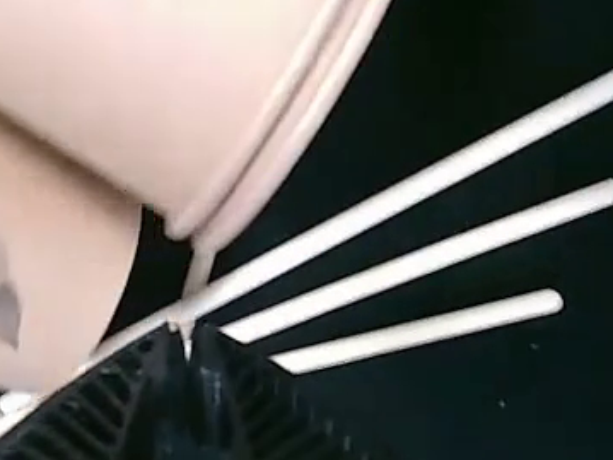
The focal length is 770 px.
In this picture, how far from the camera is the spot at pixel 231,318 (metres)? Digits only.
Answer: 0.202
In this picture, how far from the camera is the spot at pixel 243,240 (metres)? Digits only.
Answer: 0.195
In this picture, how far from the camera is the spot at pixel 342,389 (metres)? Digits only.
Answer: 0.213
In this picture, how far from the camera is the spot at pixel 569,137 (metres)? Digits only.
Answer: 0.194
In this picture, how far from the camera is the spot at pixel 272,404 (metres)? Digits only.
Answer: 0.110
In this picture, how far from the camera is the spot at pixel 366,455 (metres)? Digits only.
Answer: 0.101
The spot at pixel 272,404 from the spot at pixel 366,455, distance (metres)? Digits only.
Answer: 0.016
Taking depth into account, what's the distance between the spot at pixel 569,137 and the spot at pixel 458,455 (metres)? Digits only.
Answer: 0.092
